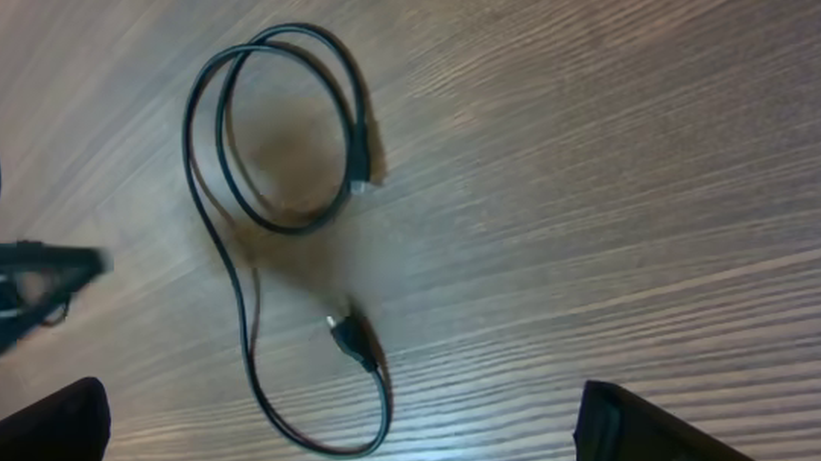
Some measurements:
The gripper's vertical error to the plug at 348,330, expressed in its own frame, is 14.8 centimetres down.
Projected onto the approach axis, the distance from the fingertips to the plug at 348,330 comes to 22.2 centimetres.
